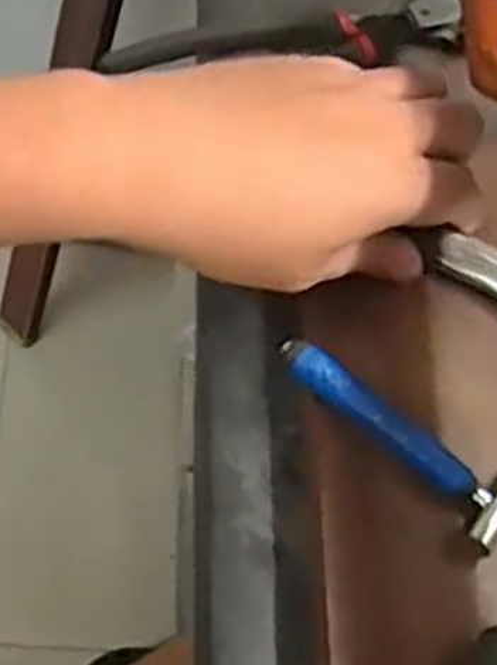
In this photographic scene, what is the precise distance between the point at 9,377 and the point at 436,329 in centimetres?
92.3

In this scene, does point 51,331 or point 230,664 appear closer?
point 230,664

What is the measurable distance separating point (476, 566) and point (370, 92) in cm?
18.7

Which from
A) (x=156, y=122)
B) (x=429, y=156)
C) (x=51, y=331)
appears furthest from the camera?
(x=51, y=331)

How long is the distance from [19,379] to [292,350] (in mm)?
923

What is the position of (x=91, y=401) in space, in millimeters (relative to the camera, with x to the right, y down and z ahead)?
(-207, 91, 1273)

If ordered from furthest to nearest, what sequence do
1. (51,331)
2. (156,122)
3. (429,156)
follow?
(51,331) > (429,156) > (156,122)

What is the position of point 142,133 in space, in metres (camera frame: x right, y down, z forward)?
(-0.039, -0.071, 0.352)

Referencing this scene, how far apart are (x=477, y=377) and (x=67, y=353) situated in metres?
0.909

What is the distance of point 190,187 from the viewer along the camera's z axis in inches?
14.08

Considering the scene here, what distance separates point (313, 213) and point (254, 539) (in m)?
0.133

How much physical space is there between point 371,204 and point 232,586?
0.522ft

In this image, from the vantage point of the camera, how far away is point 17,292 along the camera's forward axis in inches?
48.81

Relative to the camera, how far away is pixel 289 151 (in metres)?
0.364

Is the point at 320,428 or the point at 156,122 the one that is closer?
the point at 156,122

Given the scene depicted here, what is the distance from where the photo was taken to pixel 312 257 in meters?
0.381

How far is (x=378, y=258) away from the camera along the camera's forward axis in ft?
1.418

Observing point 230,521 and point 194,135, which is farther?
point 230,521

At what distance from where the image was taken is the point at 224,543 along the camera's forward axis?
39.9cm

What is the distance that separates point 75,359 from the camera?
1.272 metres

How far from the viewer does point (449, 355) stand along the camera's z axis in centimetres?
42.8

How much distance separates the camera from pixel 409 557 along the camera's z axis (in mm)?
384

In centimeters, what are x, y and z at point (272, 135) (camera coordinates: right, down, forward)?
(0.8, -7.2, 36.3)
